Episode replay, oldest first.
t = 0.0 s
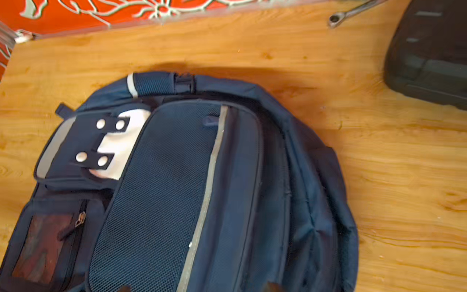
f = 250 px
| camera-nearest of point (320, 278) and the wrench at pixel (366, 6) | point (320, 278) |
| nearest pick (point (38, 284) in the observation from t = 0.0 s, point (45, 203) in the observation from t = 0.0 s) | point (38, 284) in the observation from t = 0.0 s |
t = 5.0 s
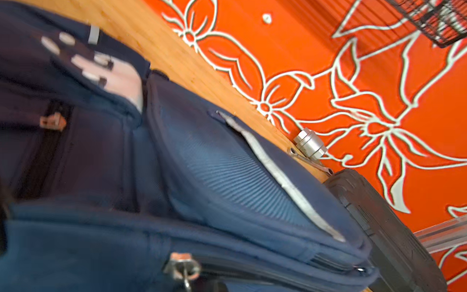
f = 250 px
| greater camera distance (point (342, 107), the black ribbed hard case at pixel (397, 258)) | point (342, 107) |
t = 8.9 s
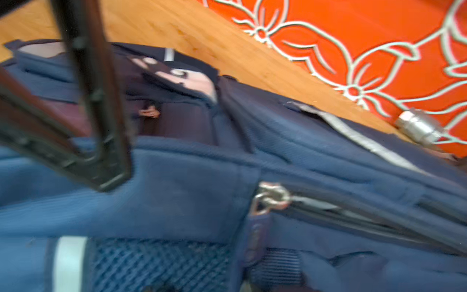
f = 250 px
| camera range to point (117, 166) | 3in |
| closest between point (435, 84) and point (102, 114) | point (102, 114) |
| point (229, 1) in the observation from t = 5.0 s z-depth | 20in |
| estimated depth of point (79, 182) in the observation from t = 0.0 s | 12in |
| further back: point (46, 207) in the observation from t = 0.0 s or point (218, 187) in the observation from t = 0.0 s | point (46, 207) in the observation from t = 0.0 s |
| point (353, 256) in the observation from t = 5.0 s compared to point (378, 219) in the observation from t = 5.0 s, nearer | point (353, 256) in the observation from t = 5.0 s |
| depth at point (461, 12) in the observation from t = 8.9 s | 17in |
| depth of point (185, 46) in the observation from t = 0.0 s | 19in |
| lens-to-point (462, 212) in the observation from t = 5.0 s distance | 23in |
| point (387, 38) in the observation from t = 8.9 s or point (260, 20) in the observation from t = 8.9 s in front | point (387, 38) in the observation from t = 8.9 s |
